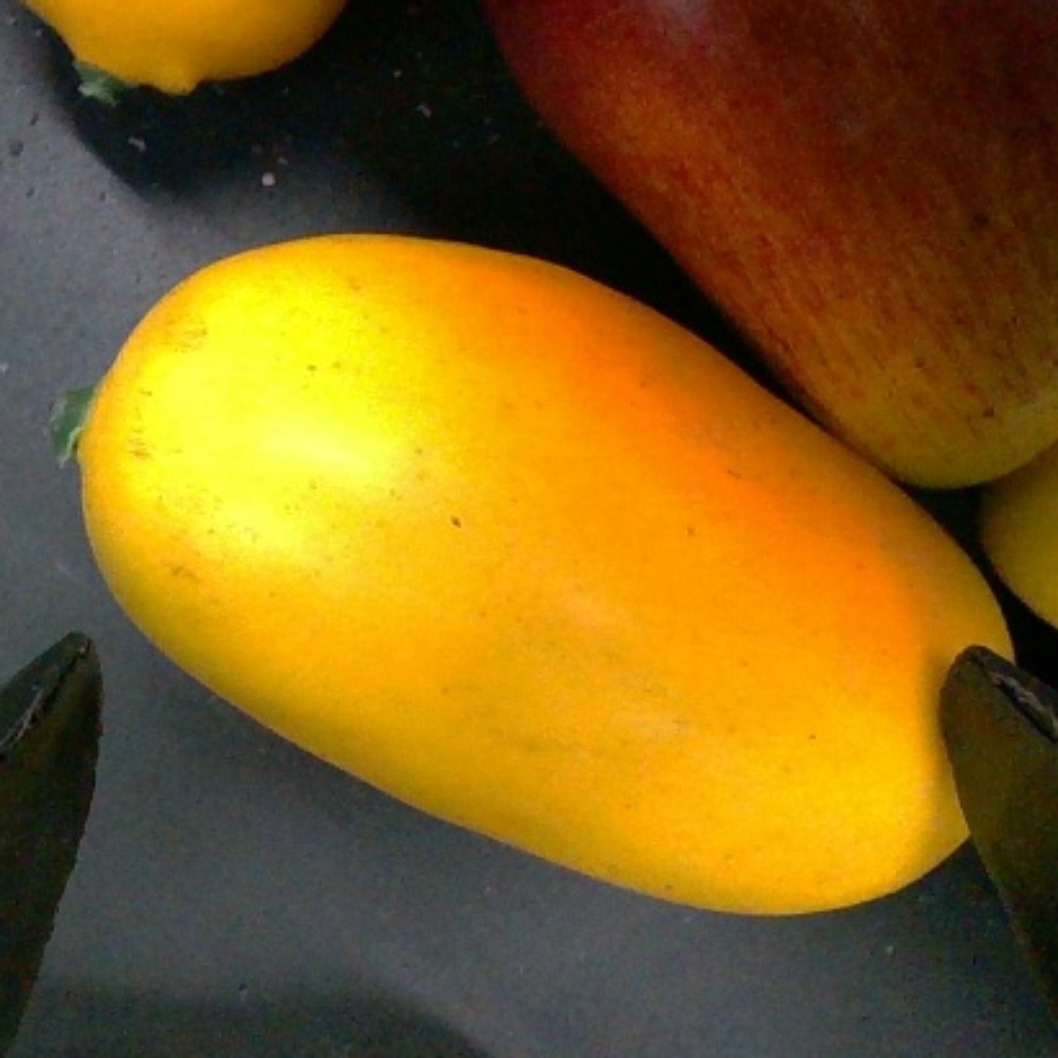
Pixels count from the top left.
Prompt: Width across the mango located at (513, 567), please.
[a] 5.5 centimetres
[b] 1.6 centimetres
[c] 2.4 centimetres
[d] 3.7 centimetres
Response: [a]

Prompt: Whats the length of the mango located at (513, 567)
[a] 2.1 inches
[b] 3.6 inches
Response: [b]

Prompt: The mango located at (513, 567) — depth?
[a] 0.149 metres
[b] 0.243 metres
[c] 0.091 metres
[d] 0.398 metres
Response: [c]

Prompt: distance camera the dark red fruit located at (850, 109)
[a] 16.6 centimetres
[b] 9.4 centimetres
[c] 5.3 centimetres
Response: [b]

